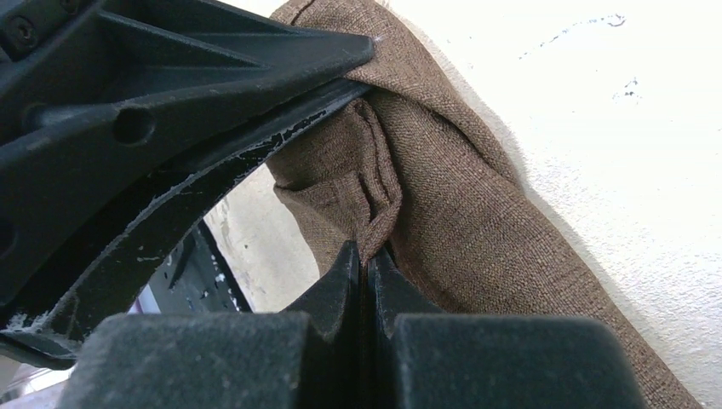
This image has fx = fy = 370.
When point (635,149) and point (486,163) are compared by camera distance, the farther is point (486,163).
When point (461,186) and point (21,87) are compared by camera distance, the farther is point (461,186).
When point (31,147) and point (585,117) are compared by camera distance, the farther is point (585,117).
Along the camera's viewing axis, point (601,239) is 112 millimetres out.
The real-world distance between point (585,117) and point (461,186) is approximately 42 millimetres.
